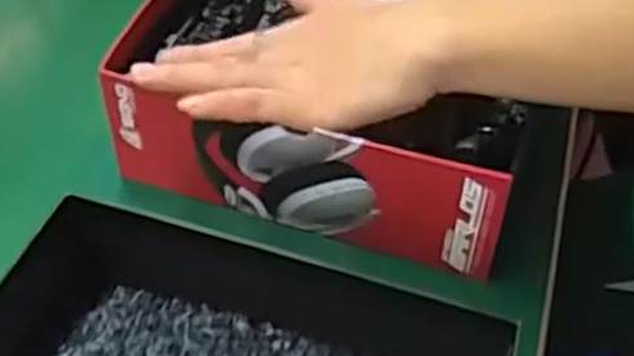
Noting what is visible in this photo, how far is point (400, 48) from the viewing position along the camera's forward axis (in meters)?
0.456

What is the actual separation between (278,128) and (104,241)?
0.111m

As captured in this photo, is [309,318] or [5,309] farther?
[309,318]

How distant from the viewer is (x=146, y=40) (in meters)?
0.552

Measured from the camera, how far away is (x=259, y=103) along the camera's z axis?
0.465 meters

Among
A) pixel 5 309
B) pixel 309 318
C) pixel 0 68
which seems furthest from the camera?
pixel 0 68

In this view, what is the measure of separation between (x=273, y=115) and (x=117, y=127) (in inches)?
4.38

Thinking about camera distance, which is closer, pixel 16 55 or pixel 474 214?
pixel 474 214

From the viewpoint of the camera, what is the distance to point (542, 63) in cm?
45.9

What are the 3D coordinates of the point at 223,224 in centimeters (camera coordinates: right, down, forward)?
(-5.8, 2.9, 54.8)

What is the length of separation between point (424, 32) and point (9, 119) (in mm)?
502

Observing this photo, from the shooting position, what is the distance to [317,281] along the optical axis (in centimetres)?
54.7

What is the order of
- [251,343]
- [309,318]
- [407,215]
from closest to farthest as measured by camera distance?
[251,343] → [407,215] → [309,318]

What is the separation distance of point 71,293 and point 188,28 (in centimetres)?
22.1

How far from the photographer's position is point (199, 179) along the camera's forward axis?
1.760 feet

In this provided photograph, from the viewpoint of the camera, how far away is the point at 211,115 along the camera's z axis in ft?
1.526

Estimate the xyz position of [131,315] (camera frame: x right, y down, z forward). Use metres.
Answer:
(-0.097, 0.072, 0.459)

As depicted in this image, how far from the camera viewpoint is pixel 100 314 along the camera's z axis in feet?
1.506

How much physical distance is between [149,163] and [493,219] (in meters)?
0.210

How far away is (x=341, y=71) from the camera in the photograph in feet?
1.530

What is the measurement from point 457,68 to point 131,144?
0.204 metres

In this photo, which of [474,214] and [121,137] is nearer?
[474,214]

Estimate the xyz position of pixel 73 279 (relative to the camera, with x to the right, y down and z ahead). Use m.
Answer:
(-0.125, 0.052, 0.448)
